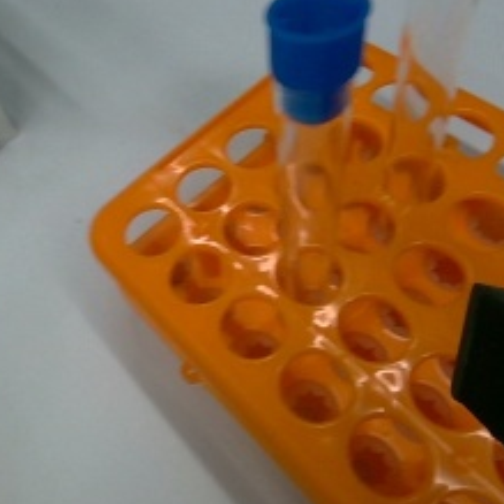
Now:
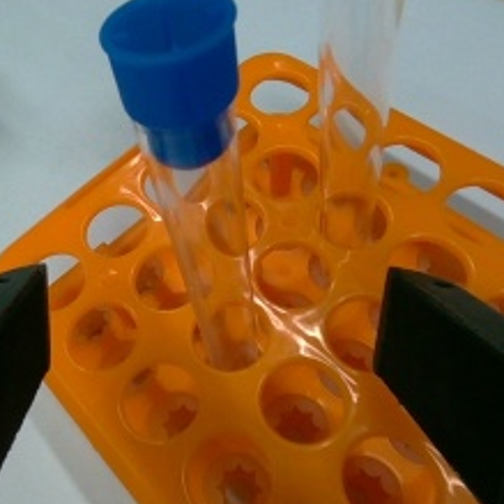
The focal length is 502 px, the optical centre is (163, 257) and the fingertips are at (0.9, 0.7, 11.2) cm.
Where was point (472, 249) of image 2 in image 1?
out of view
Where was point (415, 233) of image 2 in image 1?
[472, 191]
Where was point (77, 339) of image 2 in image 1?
[172, 280]
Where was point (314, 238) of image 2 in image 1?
[379, 195]
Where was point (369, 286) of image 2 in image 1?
[429, 236]
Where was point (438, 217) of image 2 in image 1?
[492, 178]
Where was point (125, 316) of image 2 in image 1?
[208, 265]
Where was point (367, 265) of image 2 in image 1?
[427, 218]
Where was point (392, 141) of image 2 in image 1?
[451, 113]
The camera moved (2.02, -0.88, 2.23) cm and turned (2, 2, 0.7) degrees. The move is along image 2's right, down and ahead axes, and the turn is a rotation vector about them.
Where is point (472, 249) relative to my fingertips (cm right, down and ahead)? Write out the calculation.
Same point in image 1: out of view, so can't triangulate
Estimated depth ≈ 12.1 cm
Right of the camera = (x - centre x) · depth / focal length = (472 - 163) · 12.1 / 502 = 7.4 cm
Down from the camera = (y - centre y) · depth / focal length = (249 - 257) · 12.1 / 502 = -0.2 cm
From the fingertips = (right, down, depth) - fingertips = (7.4, -0.2, 12.1) - (0.9, 0.7, 11.2) = (6.5, -0.9, 0.9) cm
Between the fingers? no
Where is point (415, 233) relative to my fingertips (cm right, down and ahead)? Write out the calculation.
Same point in image 1: (472, 191)
Lens distortion: small
With the camera's turn undone = (472, 191) rotated by (-2, -2, -0.7) degrees = (446, 206)
Shift in x = 446 - 415 = 31 px
Pixels from centre = 446 - 163 = 283 px
Depth = (focal length · move right - pixels from centre · move ahead) / shift = (502 · 2.02 - 283 · 2.23) / 31 = (1014.04 - 631.09) / 31 = 382.95 / 31 = 12.4 cm
Right of the camera = (x - centre x) · depth / focal length = (415 - 163) · 12.4 / 502 = 6.2 cm
Down from the camera = (y - centre y) · depth / focal length = (233 - 257) · 12.4 / 502 = -0.6 cm
From the fingertips = (right, down, depth) - fingertips = (6.2, -0.6, 12.4) - (0.9, 0.7, 11.2) = (5.3, -1.3, 1.2) cm
Between the fingers? no
